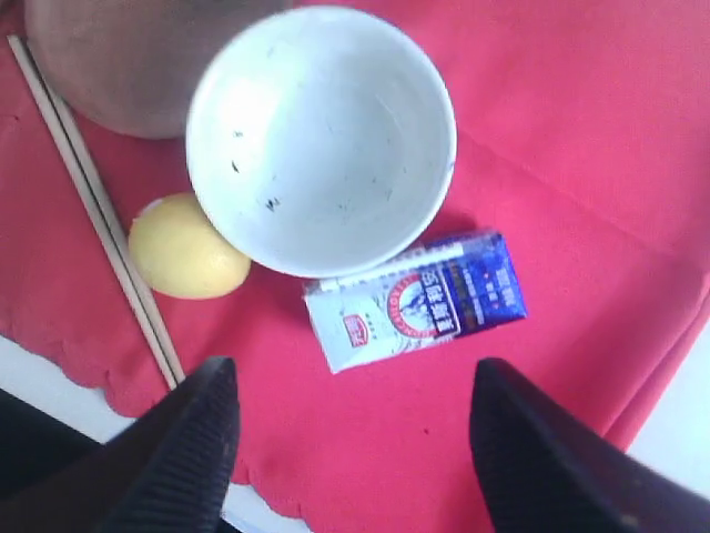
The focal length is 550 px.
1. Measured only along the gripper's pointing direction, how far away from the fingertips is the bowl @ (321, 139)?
approximately 0.207 metres
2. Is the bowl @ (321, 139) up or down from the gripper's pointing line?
up
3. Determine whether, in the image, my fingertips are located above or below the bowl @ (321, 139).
below
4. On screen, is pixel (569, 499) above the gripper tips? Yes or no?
no
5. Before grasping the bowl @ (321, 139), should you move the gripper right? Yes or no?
no
